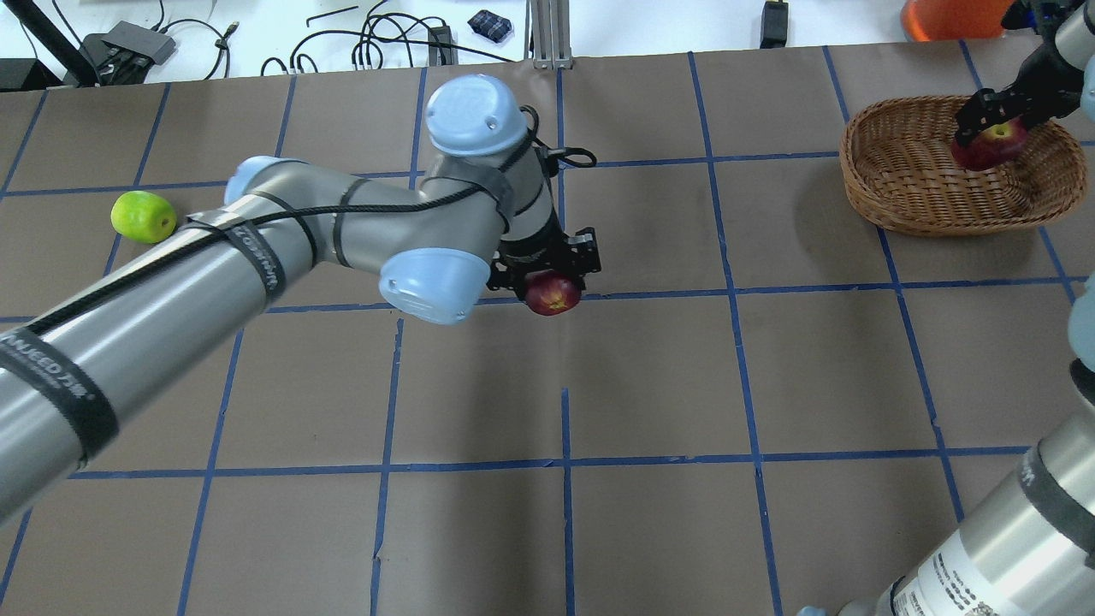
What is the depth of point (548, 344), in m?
0.858
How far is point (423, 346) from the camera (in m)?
0.866
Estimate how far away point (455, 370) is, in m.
0.848
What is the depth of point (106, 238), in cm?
98.1
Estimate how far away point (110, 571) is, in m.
0.766
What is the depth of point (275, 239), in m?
0.429
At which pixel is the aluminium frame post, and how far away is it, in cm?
(547, 34), 99.9 cm
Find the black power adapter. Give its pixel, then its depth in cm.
(774, 16), 116.6 cm
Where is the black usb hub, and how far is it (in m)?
(127, 55), 1.227 m
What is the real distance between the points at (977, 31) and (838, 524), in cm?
90.6
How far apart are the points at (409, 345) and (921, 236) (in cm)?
77.4
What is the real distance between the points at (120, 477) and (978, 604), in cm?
95.6
